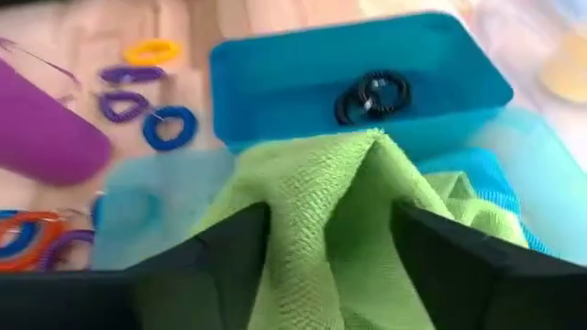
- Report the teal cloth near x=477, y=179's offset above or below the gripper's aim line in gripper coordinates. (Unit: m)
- Move the gripper 0.022 metres down.
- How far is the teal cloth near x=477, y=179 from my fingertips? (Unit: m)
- 0.143 metres away.
